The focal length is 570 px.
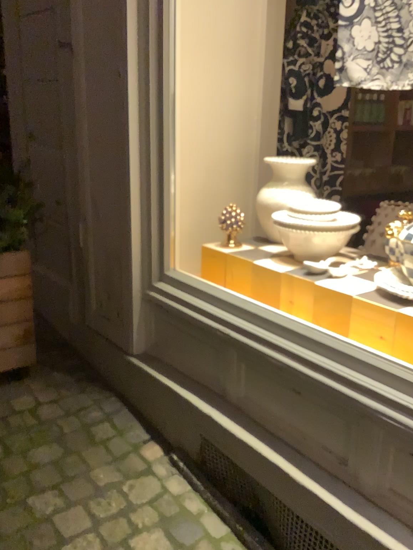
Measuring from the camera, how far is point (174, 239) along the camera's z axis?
217 centimetres

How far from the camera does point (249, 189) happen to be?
2363mm

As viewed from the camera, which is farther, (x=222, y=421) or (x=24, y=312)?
(x=24, y=312)

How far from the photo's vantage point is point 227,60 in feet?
6.91

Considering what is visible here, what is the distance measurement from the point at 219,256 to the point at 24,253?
759 mm

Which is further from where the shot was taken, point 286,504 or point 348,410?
point 286,504

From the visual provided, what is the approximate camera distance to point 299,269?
175cm

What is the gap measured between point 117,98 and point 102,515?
1374 mm

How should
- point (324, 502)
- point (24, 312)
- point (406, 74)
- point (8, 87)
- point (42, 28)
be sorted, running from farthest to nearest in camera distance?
point (8, 87), point (42, 28), point (24, 312), point (406, 74), point (324, 502)

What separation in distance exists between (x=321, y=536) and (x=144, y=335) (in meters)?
1.02

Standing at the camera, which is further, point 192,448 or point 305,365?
point 192,448

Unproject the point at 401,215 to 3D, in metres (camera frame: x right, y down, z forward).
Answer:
(0.65, -0.20, 1.89)

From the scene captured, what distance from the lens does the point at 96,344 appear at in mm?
2420

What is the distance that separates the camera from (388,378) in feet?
4.30

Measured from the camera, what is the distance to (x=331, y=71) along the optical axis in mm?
2301

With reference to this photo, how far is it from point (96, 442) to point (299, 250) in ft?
3.17

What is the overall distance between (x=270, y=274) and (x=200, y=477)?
2.29ft

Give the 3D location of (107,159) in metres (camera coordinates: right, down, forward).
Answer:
(-0.37, -0.43, 2.14)

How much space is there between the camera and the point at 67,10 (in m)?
2.22

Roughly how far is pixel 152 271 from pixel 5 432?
30.2 inches

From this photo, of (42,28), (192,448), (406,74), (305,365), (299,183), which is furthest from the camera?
(42,28)

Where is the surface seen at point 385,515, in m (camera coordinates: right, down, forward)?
(0.42, 0.56, 1.33)

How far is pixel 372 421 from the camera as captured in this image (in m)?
1.34
